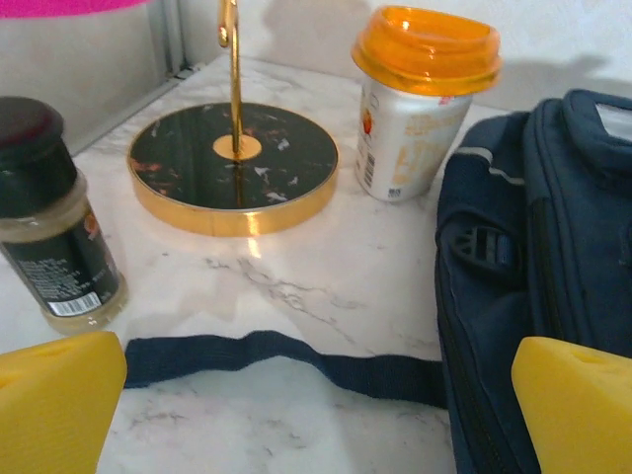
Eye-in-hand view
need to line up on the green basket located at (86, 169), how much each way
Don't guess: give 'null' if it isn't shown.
null

How far apart are the jaw tips and the black lid? Don't guess: give 'null' if it isn't shown.
11.5 centimeters

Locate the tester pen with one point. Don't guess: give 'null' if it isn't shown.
null

Estimate the gripper-frame move that brings the fingertips to the orange-lidded white cup located at (420, 98). Don't guess: give 'null' if it isn't shown.
5.6 centimeters right, then 3.2 centimeters up, then 16.3 centimeters forward

